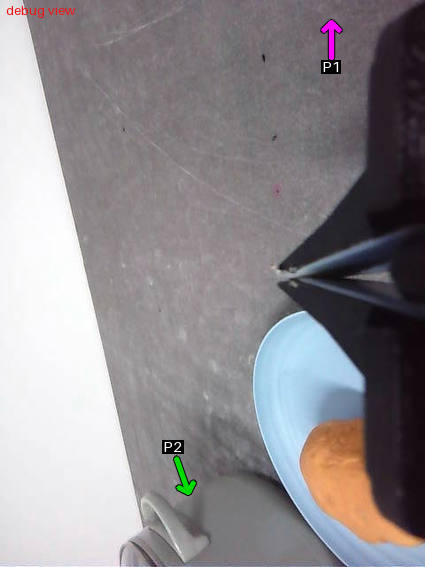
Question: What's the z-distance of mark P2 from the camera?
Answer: 23.0 inches

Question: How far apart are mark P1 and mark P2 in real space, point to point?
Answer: 23.2 inches

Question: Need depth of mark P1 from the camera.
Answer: 8.9 inches

